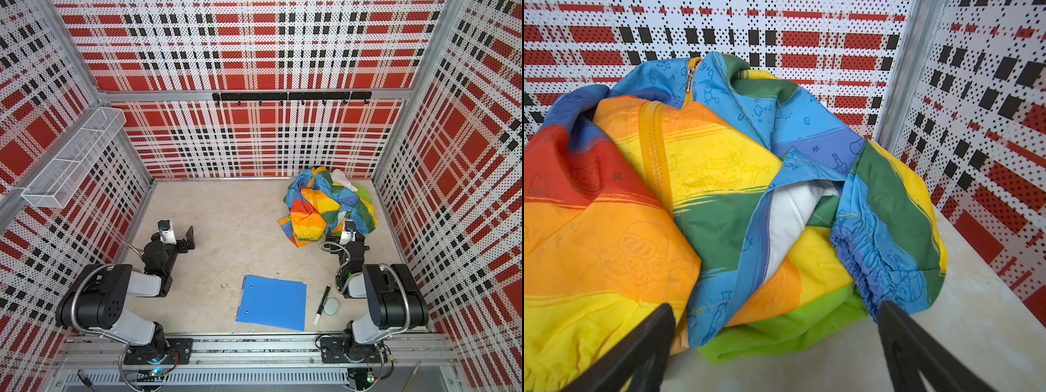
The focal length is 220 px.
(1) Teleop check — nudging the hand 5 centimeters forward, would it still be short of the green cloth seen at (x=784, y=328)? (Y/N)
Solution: N.
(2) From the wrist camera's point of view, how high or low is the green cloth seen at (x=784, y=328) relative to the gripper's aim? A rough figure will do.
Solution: Down by 7 centimeters.
